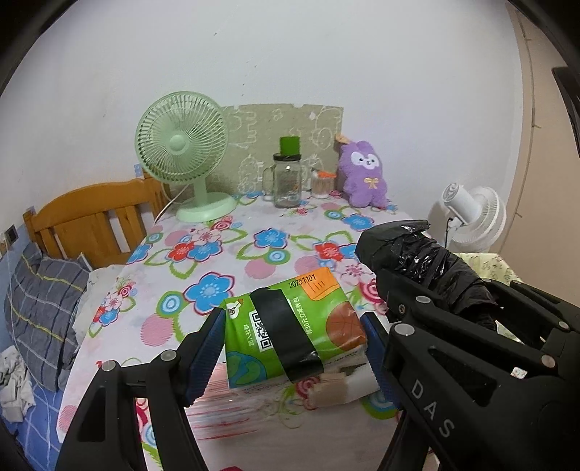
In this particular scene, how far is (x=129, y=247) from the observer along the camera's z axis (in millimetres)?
701

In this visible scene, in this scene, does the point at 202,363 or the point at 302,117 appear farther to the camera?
the point at 302,117

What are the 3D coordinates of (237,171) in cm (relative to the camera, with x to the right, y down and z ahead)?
(-17.2, -25.7, 65.2)

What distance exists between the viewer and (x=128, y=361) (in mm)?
212

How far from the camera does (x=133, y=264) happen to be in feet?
1.248

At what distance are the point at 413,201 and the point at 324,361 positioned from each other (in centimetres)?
87.2

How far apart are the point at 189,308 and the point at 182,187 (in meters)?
0.496

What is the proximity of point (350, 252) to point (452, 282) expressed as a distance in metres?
0.335

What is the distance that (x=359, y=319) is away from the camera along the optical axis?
10.9cm

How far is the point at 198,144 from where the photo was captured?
394mm

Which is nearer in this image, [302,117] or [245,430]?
[245,430]

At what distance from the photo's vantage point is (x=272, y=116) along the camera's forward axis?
0.570 metres

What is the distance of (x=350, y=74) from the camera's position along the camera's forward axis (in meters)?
0.505

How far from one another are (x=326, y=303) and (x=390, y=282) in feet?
0.121

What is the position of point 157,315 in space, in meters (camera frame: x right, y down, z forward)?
(-0.204, 0.094, 0.282)

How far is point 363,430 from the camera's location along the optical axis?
16.4 cm

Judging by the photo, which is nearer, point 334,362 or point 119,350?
point 334,362
